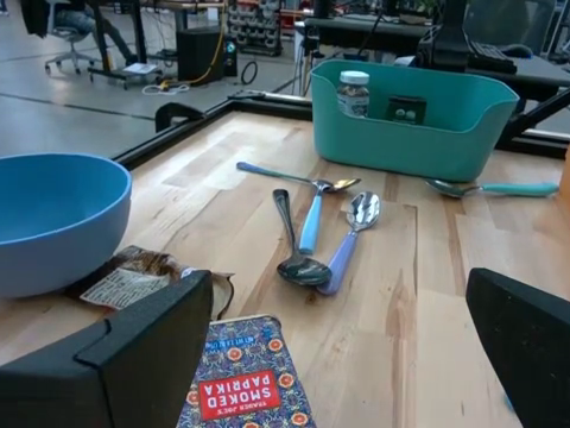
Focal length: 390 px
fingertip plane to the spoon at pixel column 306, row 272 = 18cm
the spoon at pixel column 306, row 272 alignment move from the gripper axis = left by 1cm, then down by 9cm
